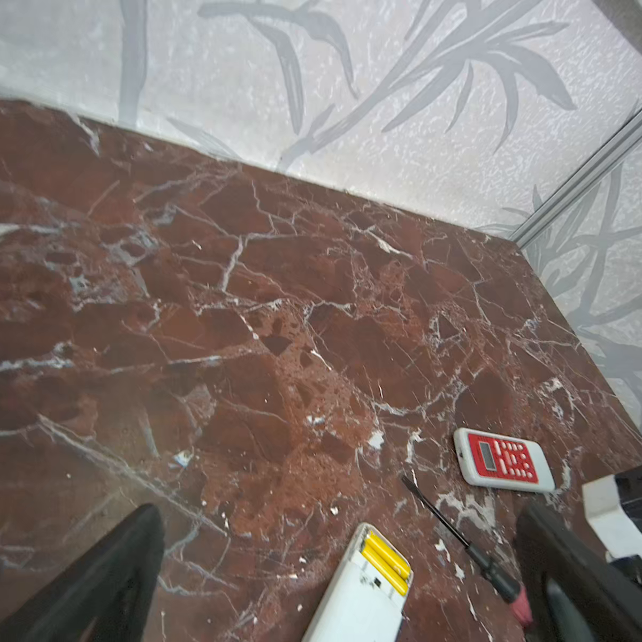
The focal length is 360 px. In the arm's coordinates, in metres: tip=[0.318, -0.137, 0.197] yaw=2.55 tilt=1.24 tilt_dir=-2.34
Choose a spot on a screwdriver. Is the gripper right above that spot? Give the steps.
Screwdriver: at (507, 587)
Going straight down, the gripper lands at: (194, 609)
Gap right in the picture ≈ 0.212 m
Gap up in the picture ≈ 0.014 m
Picture right, in the arm's axes = (cos(yaw), sin(yaw)) = (cos(2.55), sin(2.55)) = (-0.830, 0.558)
Picture up, in the arm's axes = (-sin(yaw), cos(yaw)) = (-0.558, -0.830)
Move = gap right × picture right + gap up × picture up = 0.212 × (-0.830, 0.558) + 0.014 × (-0.558, -0.830) = (-0.184, 0.107) m
New position = tip + move = (0.318, -0.137) + (-0.184, 0.107) = (0.134, -0.030) m
Length of the move = √((-0.184)² + 0.107²) = 0.213 m
Lined up (within 0.02 m)? 0.213 ≥ 0.02, so no
